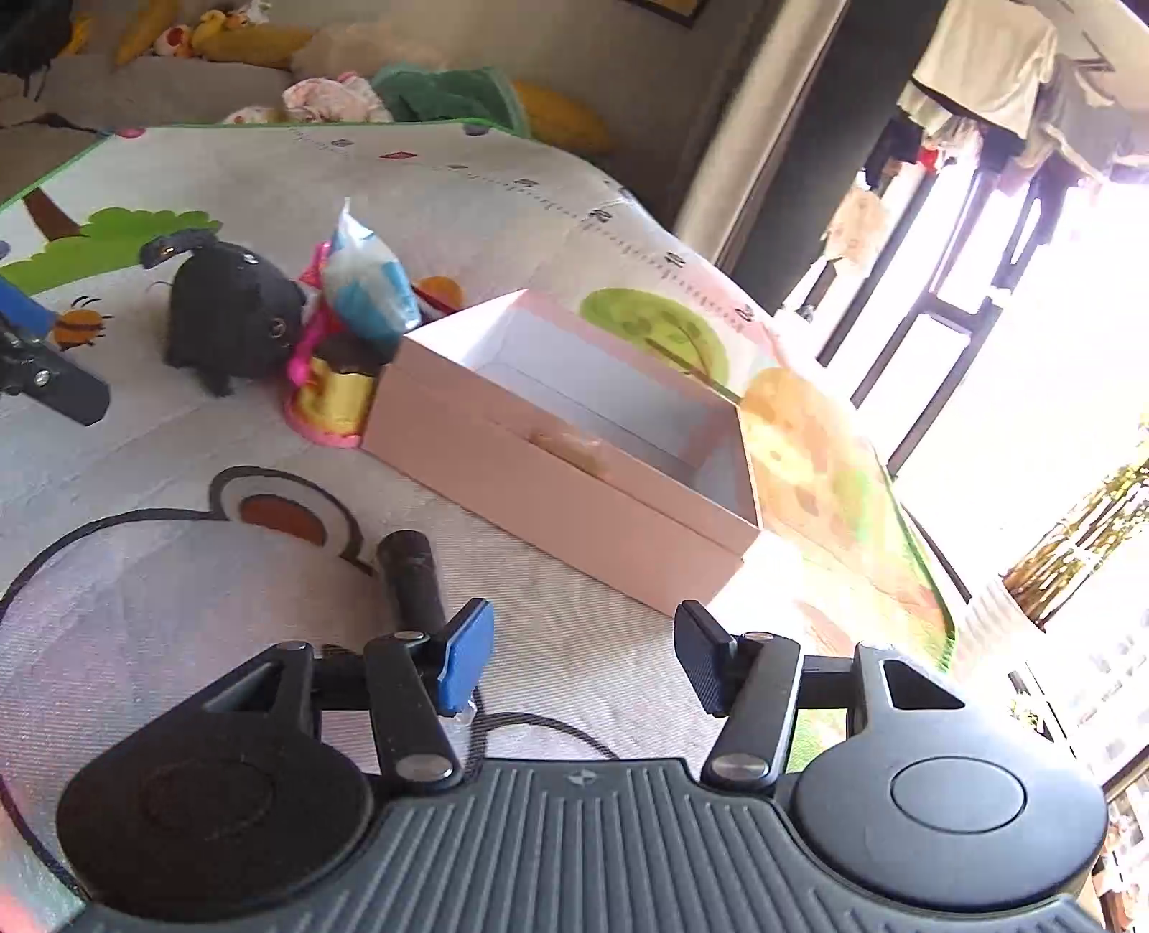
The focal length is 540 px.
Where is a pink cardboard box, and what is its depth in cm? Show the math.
Position in the image: (528, 416)
Opposite edges: (400, 344), (754, 540)
Apparent size = √((754 − 400)² + (540 − 344)²) = 405 px
Real size ≈ 19.2 cm
Depth = focal length × real size ÷ apparent size = 540 × 19.2 ÷ 405 = 25.6 cm
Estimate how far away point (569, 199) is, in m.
0.569
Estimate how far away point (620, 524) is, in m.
0.253
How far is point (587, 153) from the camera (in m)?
1.044
